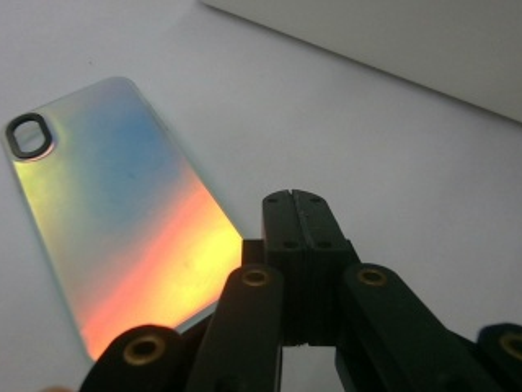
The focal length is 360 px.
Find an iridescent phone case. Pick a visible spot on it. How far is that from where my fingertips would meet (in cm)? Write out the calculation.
Where the fingertips would meet: at (293, 219), depth ≈ 11.4 cm
Iridescent phone case: at (141, 239), depth ≈ 16.1 cm
Ahead = object depth − fingertip depth = 16.1 − 11.4 = 4.7 cm
Right of the fingertips ≈ -6.5 cm
Down from the fingertips ≈ 1.2 cm
Total distance = √(ahead² + right² + down²) = √(4.7² + (-6.5)² + 1.2²) = 8.1 cm
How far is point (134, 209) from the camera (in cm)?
17.0
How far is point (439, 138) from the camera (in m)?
0.20
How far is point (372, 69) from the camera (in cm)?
22.5
